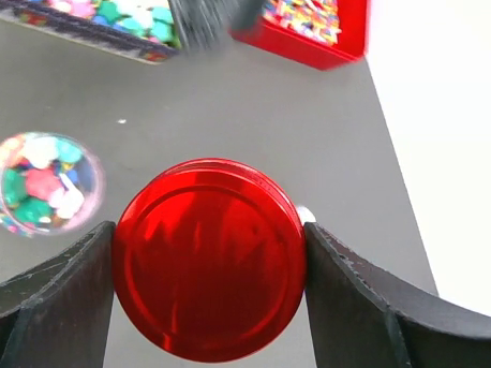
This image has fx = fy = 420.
### Before I do anything, I need to know how wide the red lid seen at column 209, row 261 is.
approximately 60 mm

### Distance, the red lid seen at column 209, row 261 to the small jar seen at column 41, row 180?
approximately 199 mm

### the depth at the small jar seen at column 41, row 180?
approximately 288 mm

